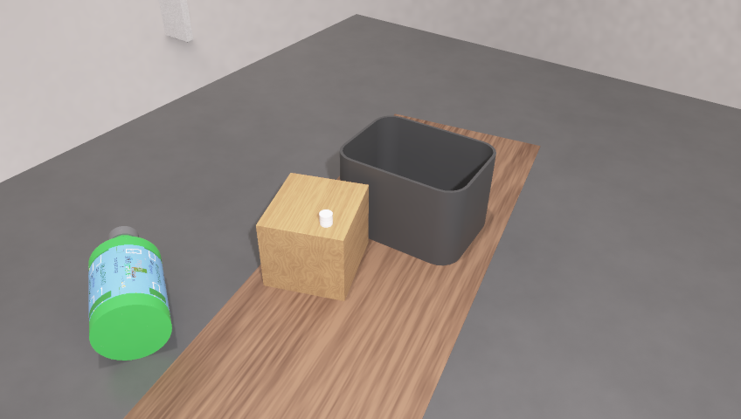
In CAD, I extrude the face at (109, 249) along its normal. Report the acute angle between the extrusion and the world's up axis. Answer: About 14 deg.
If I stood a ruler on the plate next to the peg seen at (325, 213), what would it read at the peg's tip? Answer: About 1.2 cm.
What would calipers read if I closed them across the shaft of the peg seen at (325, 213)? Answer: About 1.3 cm.
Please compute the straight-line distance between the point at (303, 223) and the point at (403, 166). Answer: About 21.2 cm.
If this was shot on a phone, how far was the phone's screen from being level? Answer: About 53 deg.
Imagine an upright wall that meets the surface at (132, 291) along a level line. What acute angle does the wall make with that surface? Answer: About 75 deg.
